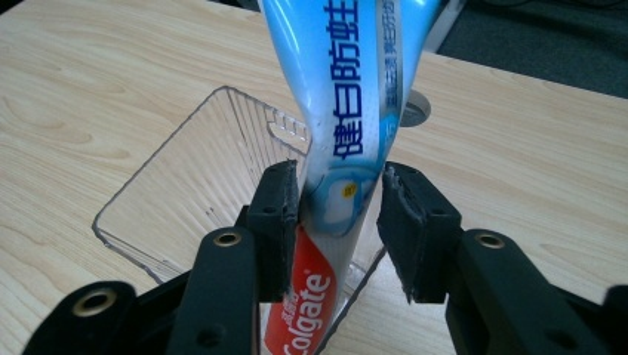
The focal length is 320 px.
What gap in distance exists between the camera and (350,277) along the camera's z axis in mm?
219

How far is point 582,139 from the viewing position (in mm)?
268

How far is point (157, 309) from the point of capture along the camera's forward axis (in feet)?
0.213

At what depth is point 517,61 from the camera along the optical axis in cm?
120.6

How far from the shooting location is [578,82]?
1138 mm

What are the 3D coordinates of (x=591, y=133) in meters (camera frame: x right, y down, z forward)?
(0.236, -0.038, 0.270)

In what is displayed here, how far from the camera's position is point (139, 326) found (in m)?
0.061

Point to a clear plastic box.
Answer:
[200, 178]

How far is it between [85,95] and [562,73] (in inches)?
57.06

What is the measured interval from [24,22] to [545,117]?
61.8 centimetres

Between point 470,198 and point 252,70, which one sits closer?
point 470,198

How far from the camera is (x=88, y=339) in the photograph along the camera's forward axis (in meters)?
0.050

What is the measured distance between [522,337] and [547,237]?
0.224 meters

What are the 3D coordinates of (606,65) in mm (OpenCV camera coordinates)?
(1078, -414, 1173)

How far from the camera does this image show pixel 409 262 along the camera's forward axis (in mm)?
83

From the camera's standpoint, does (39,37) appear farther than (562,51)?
No

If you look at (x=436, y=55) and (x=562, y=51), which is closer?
(x=436, y=55)

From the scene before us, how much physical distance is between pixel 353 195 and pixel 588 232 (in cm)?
22.7
